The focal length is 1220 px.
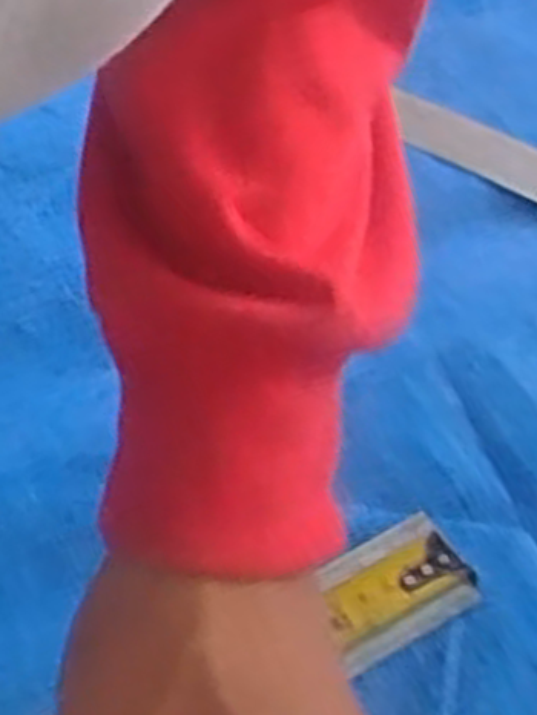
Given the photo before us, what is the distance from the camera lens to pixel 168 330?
270 millimetres

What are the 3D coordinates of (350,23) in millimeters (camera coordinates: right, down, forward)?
(18, -74, 269)

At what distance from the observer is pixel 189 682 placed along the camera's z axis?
25.4 cm

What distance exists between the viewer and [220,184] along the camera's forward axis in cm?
25.8

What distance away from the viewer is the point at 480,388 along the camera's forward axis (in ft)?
1.627

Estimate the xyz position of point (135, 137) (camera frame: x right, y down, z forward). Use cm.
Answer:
(-3.0, -5.0, 27.3)

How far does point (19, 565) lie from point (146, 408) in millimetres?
195

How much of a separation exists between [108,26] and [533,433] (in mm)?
336

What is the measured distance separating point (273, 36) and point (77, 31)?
0.081 meters

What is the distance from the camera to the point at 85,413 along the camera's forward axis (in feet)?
1.561

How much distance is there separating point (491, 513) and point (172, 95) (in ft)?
0.883

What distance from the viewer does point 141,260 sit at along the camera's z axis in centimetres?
27.3

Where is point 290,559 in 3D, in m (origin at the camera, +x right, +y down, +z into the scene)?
(0.004, 0.044, 0.270)

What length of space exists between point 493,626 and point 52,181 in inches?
9.97

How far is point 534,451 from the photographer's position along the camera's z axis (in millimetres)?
488

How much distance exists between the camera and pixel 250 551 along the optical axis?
26.4cm

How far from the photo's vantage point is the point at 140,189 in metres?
0.273
